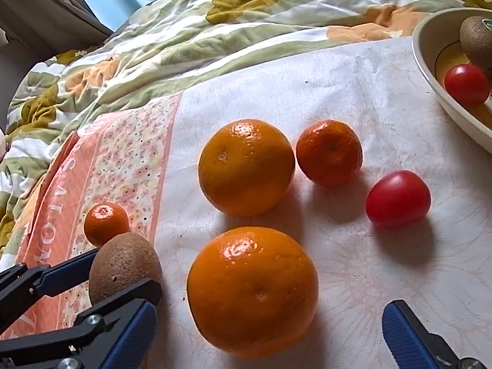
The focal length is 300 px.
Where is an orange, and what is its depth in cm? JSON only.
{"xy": [252, 281], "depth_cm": 11.4}
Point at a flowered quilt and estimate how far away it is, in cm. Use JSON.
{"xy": [203, 32], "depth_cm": 67.6}
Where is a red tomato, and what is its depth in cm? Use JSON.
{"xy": [399, 199], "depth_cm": 13.6}
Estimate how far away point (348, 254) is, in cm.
15.5
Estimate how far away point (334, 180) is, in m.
0.162
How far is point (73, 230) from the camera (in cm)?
24.3
